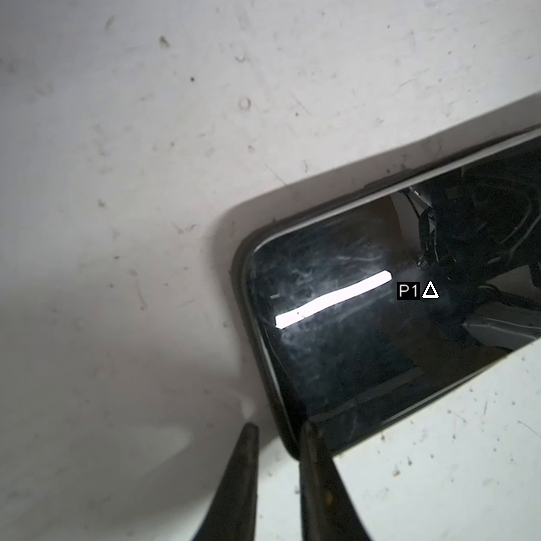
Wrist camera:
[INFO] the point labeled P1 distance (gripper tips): 68 millimeters
